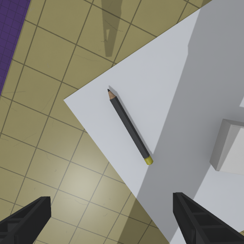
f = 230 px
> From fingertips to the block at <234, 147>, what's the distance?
0.148 meters
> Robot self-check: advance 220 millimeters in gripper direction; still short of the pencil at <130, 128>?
no
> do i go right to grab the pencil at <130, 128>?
yes
